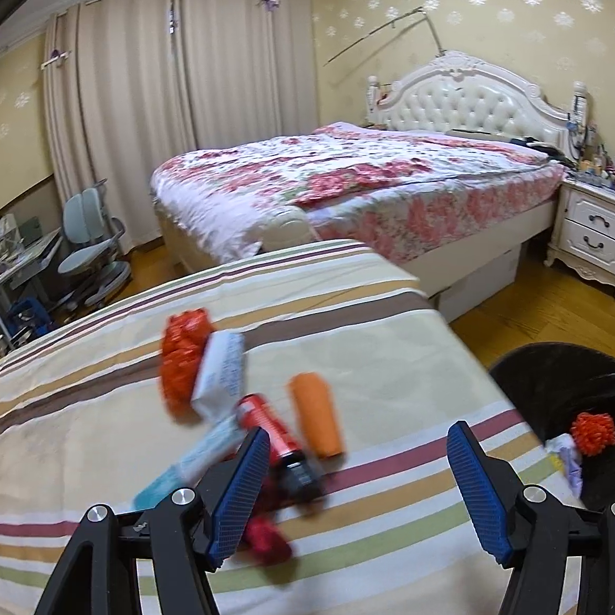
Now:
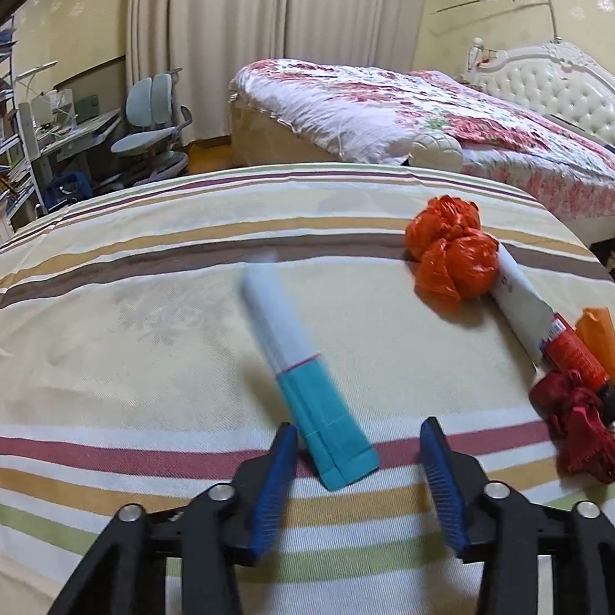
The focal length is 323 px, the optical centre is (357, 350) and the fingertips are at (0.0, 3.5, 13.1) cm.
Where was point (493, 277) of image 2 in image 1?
[191, 380]
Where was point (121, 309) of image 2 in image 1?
[27, 441]
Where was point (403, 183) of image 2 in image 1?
[209, 287]
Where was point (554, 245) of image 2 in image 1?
[350, 294]
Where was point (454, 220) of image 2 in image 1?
[172, 337]
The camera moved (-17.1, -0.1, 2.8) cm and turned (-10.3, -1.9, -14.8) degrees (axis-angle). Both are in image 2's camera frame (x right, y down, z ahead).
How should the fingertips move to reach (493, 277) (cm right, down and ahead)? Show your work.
In image 1: (191, 380)
Lens distortion: too large to triangulate
Depth: about 16.4 cm
Right of the camera: about 7.5 cm
Down from the camera: about -4.1 cm
Offset = (right, down, depth) - fingertips = (7.5, -4.1, 16.4) - (0.0, 3.5, 13.1) = (7.5, -7.6, 3.3) cm
Between the fingers? no
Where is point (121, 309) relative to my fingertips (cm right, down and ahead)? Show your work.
In image 1: (27, 441)
Lens distortion: too large to triangulate
Depth: about 15.9 cm
Right of the camera: about -14.6 cm
Down from the camera: about -2.6 cm
Offset = (right, down, depth) - fingertips = (-14.6, -2.6, 15.9) - (0.0, 3.5, 13.1) = (-14.6, -6.1, 2.8) cm
Between the fingers? no
